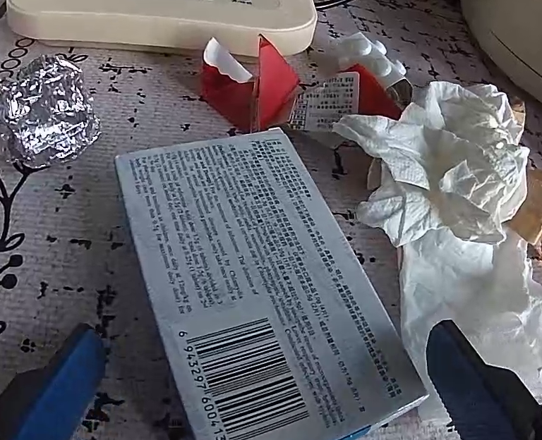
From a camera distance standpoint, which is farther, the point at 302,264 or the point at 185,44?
the point at 185,44

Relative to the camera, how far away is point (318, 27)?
26.5 centimetres

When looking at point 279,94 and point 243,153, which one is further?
point 279,94

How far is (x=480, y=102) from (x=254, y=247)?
0.110 meters

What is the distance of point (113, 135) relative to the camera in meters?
0.171

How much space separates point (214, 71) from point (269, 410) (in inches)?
5.73

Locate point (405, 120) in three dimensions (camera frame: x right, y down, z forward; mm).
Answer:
(51, -38, 158)

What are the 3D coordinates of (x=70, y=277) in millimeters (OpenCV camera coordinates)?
(-65, 19, 130)

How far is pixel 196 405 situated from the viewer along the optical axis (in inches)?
3.73

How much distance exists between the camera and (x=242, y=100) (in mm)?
185

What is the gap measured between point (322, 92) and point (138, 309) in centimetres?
11.8

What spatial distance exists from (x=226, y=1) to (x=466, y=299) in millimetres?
181

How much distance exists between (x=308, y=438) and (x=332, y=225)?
0.219ft

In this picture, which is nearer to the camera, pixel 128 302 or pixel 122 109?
pixel 128 302

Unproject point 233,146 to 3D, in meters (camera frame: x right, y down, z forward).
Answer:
(-0.013, -0.025, 0.148)

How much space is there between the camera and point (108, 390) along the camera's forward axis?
0.112m

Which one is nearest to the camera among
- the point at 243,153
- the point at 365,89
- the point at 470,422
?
the point at 470,422

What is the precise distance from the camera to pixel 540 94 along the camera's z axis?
10.24 inches

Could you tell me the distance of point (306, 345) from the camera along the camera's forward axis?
0.110 metres

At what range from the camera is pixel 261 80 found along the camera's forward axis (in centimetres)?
17.5

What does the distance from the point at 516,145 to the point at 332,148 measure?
0.269ft

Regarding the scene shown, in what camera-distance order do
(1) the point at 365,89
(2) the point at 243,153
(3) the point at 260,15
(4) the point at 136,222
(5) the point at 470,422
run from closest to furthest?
(5) the point at 470,422, (4) the point at 136,222, (2) the point at 243,153, (1) the point at 365,89, (3) the point at 260,15

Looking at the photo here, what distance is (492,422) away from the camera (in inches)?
2.95
